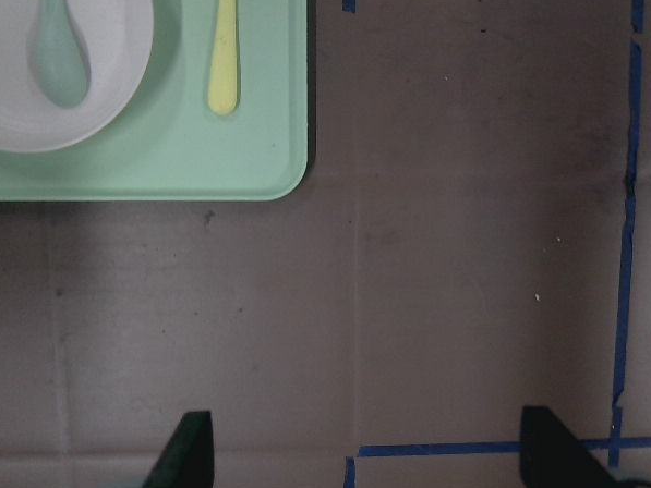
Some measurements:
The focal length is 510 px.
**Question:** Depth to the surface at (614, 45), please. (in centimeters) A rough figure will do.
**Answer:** The camera is 41 centimeters from the surface at (614, 45).

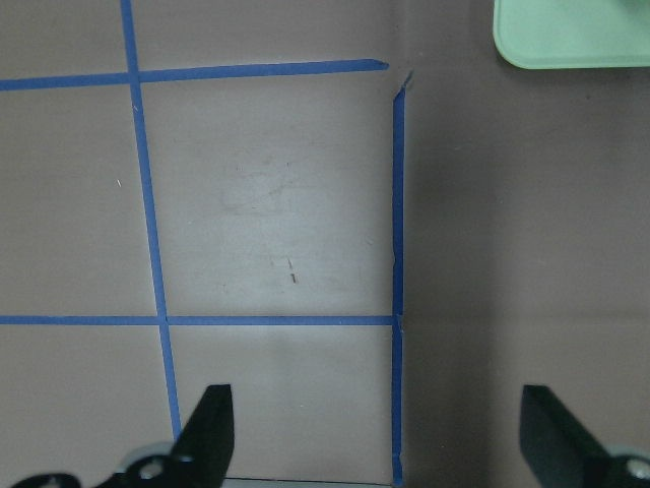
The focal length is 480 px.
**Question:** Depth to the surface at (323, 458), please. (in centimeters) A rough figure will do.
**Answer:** The camera is 52 centimeters from the surface at (323, 458).

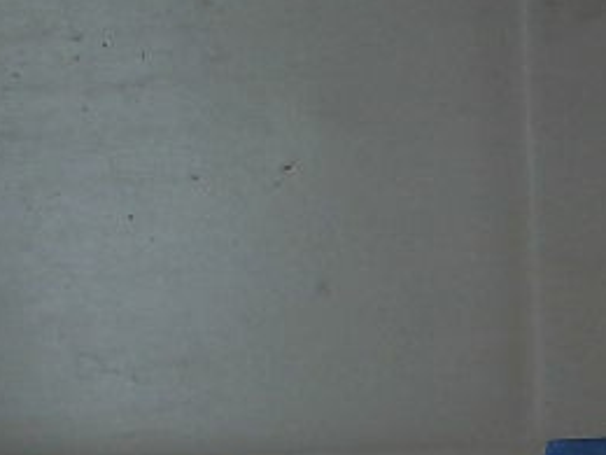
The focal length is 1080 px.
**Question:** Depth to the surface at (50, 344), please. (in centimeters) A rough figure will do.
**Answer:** The camera is 48 centimeters from the surface at (50, 344).

